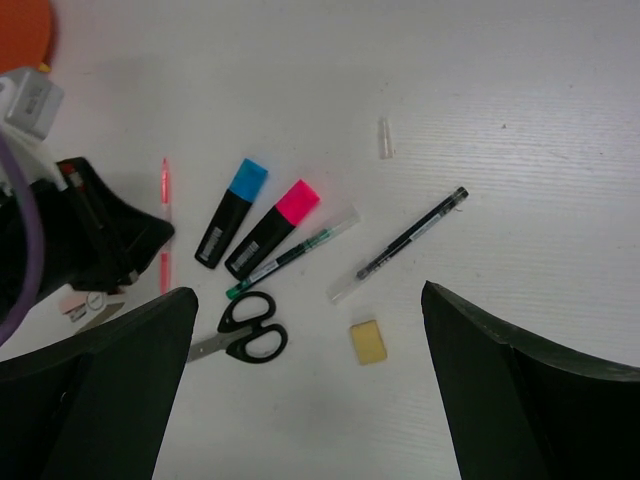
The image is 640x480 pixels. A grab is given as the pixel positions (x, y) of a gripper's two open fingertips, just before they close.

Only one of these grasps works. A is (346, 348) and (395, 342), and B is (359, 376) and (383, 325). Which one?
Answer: A

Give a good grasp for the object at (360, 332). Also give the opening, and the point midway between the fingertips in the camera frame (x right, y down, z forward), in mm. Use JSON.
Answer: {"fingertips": [[341, 350], [394, 329]], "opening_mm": 50, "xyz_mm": [39, 82, 334]}

